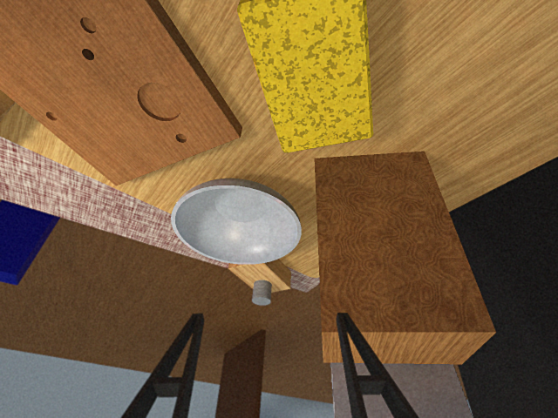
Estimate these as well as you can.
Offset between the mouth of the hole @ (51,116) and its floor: 0.004 meters
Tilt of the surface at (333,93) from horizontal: 0°
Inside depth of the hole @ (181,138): 0.004 meters
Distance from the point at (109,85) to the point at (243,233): 0.191 meters
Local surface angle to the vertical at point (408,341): 90°
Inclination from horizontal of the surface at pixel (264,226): 30°
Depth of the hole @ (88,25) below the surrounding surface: 0.003 meters
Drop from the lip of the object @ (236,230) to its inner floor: 0.032 meters
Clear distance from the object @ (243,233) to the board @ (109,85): 0.024 meters
